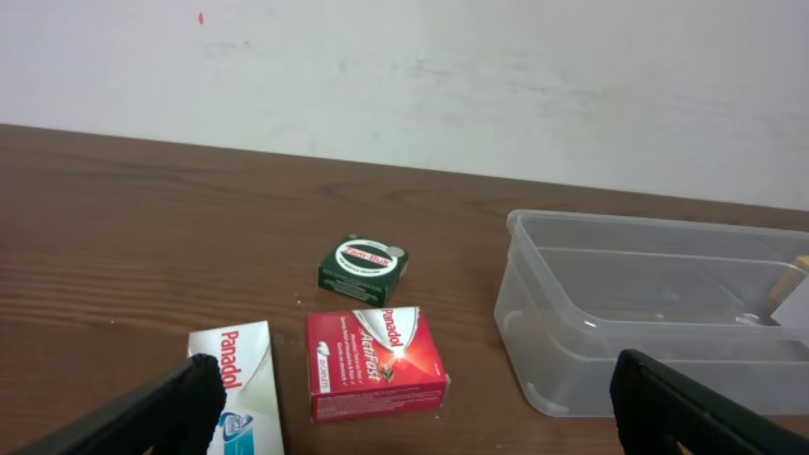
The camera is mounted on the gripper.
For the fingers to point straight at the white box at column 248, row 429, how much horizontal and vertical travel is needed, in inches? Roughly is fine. 3 in to the left, 5 in down
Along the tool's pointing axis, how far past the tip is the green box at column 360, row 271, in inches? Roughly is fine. 9 in
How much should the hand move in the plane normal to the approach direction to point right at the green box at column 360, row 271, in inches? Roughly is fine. 2 in to the left, 5 in down
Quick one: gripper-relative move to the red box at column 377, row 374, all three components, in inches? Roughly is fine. 1 in to the left, 5 in down, 5 in forward
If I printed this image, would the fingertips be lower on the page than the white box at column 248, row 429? no
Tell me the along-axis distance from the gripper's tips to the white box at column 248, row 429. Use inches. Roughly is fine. 3 in
